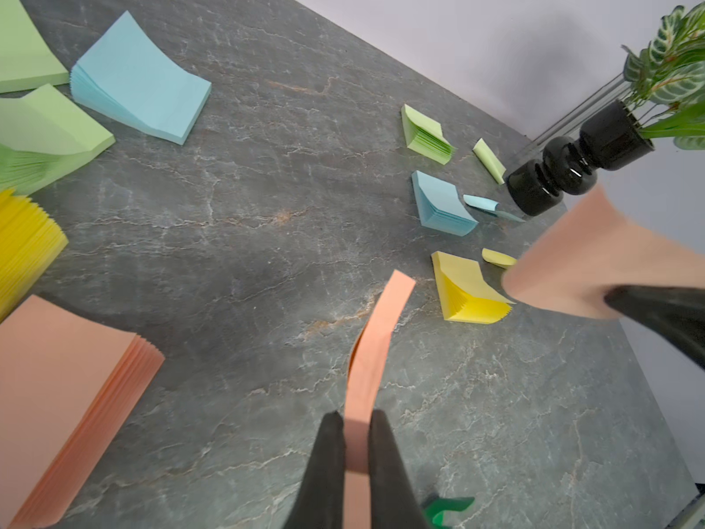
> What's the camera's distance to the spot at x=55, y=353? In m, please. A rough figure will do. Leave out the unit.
0.14
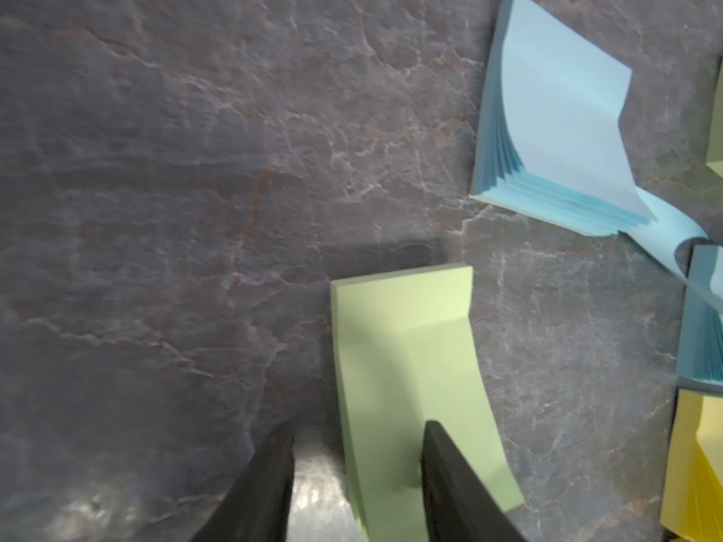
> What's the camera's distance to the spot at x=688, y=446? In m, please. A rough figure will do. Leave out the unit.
0.18
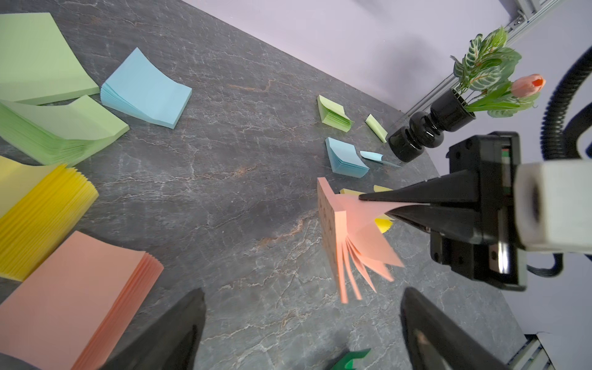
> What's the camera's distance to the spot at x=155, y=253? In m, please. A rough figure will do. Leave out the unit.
0.20
